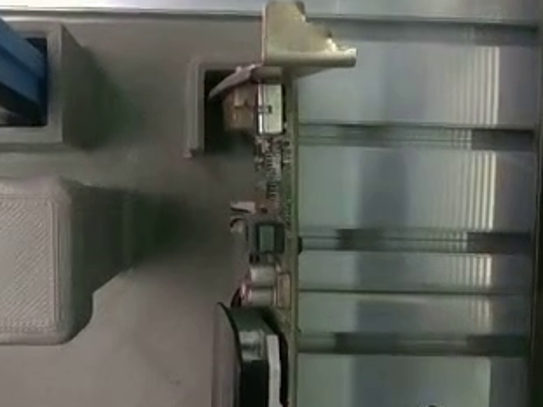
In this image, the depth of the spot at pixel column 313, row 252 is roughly 264 mm.
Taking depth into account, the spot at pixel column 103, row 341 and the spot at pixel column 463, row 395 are 139 mm apart.
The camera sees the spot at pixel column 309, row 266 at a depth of 264 mm.
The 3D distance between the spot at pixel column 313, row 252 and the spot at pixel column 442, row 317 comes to 56 mm.
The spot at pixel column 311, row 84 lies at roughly 263 mm from the camera.
